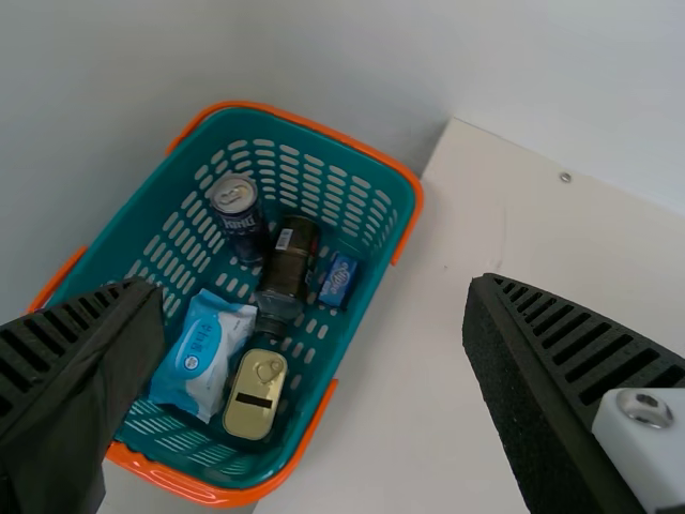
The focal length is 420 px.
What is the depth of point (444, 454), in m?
0.396
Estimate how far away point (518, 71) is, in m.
0.479
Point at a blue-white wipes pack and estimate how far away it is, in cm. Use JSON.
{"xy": [188, 380], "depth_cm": 48.5}
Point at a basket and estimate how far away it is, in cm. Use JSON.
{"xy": [310, 170], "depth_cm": 55.0}
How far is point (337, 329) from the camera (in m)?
0.577
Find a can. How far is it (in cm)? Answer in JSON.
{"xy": [233, 197], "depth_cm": 47.9}
